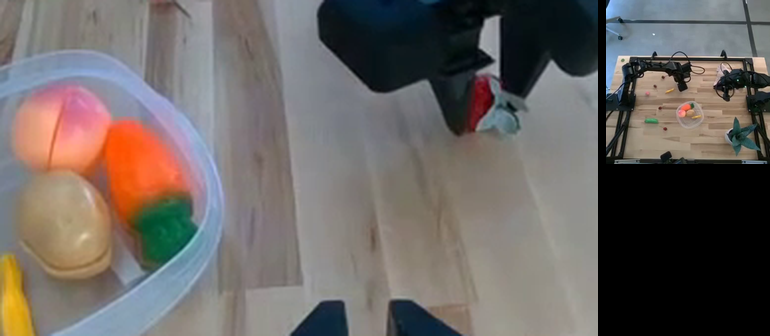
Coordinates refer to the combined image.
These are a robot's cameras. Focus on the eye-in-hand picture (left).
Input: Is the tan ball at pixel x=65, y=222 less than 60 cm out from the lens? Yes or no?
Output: Yes
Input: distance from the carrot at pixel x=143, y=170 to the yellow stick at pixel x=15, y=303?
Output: 90 mm
